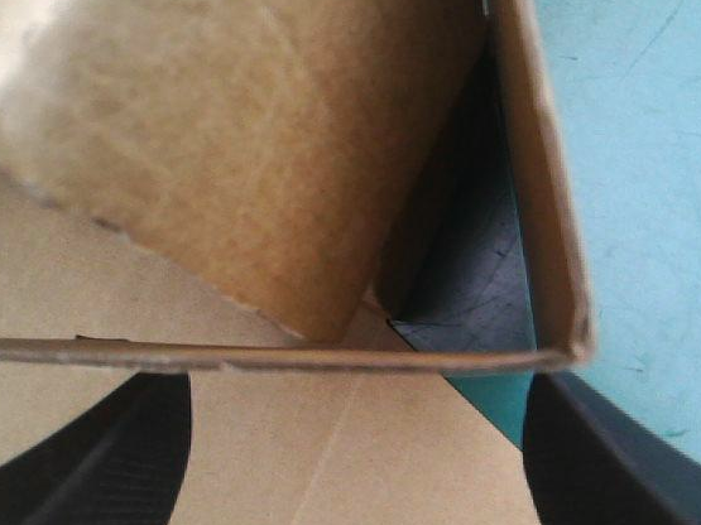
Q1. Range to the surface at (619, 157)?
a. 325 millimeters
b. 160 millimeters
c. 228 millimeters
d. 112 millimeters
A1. c

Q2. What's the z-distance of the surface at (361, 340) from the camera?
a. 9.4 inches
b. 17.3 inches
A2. a

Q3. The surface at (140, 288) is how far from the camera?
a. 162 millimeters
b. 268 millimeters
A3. b

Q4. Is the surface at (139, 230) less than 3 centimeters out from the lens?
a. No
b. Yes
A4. a

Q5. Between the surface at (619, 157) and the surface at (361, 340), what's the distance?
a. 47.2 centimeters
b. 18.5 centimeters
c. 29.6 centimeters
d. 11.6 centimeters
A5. d

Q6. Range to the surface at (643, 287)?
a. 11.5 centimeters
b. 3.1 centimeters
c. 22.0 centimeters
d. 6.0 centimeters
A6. c

